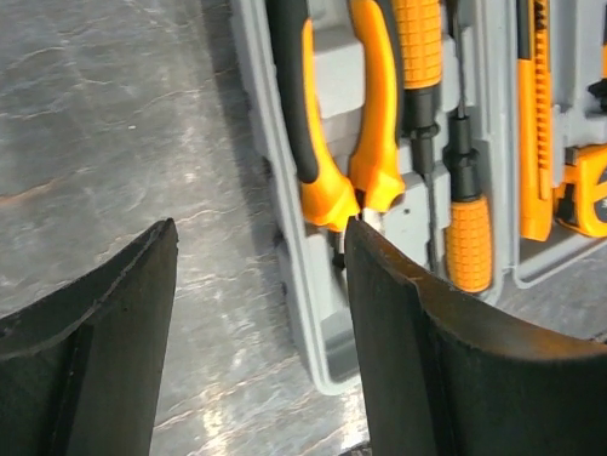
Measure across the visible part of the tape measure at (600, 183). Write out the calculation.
Actual size ~ 5.6 cm
Edges: (600, 144), (600, 237)
Size in pixels = 237 - 144 = 93 px
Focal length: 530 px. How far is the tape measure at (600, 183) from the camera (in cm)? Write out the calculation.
Distance = focal length * actual size / size in pixels = 530 * 5.6 / 93 = 31.9 cm
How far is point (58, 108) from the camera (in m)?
0.183
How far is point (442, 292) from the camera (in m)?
0.093
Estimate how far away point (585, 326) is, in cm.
37.8
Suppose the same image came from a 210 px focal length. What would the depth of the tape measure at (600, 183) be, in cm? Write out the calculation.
Distance = focal length * actual size / size in pixels = 210 * 5.6 / 93 = 12.6 cm
